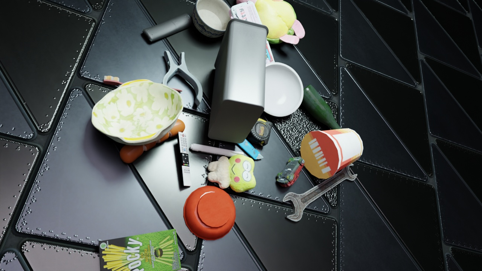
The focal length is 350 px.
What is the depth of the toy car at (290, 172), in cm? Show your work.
Endpoints: (301, 157), (280, 185)
Physical size ≈ 8.9 cm
Size in pixels = √((301 - 280)² + (185 - 157)²) = 35 px
Distance from the camera = focal length × physical size / size in pixels = 350 × 8.9 / 35 = 89.0 cm
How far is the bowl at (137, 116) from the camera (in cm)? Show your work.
Endpoints: (91, 112), (181, 112)
Physical size ≈ 19.4 cm
Size in pixels = 181 - 91 = 90 px
Distance from the camera = focal length × physical size / size in pixels = 350 × 19.4 / 90 = 75.4 cm
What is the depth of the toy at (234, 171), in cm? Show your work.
Endpoints: (207, 177), (255, 177)
Physical size ≈ 11.2 cm
Size in pixels = 255 - 207 = 48 px
Distance from the camera = focal length × physical size / size in pixels = 350 × 11.2 / 48 = 81.7 cm
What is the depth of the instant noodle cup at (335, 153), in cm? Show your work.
Endpoints: (300, 151), (362, 151)
Physical size ≈ 16.5 cm
Size in pixels = 362 - 300 = 62 px
Distance from the camera = focal length × physical size / size in pixels = 350 × 16.5 / 62 = 93.1 cm
